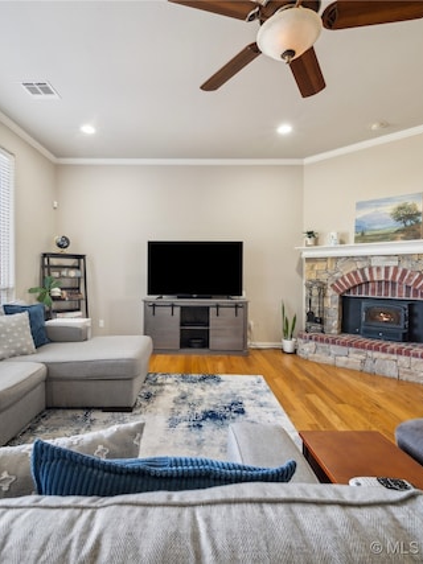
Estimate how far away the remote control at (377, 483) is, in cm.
87.2
